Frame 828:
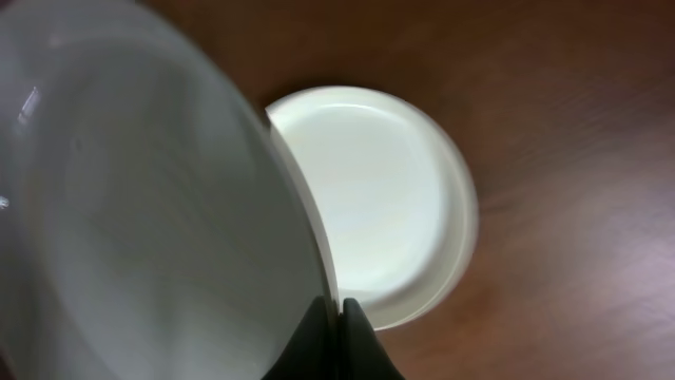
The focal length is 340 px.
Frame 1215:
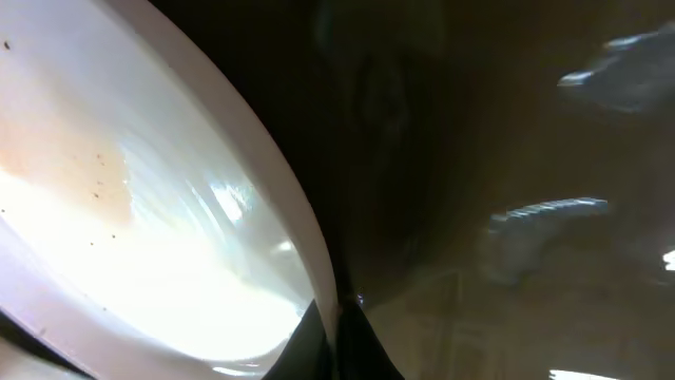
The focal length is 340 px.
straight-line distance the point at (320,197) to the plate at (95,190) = 88 millimetres
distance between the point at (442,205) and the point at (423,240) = 11 millimetres
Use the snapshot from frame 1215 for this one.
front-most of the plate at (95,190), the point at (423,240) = The point at (423,240)
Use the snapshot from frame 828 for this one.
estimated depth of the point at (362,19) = 248 millimetres
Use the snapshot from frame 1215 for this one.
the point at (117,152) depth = 106 millimetres
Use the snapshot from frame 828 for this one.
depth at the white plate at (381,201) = 264 millimetres
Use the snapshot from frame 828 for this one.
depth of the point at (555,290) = 248 millimetres
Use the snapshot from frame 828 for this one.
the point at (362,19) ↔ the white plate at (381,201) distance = 134 millimetres
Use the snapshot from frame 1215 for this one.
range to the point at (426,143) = 69 millimetres
